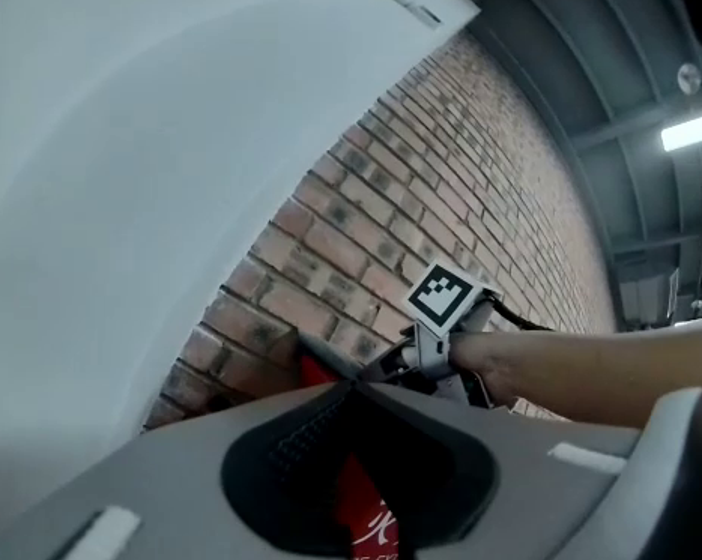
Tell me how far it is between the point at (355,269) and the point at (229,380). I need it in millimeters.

264 mm

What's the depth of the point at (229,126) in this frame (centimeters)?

21 cm

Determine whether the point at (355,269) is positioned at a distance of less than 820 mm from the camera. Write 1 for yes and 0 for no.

1

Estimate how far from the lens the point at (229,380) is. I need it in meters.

0.29 m

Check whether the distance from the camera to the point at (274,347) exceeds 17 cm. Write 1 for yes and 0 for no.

1

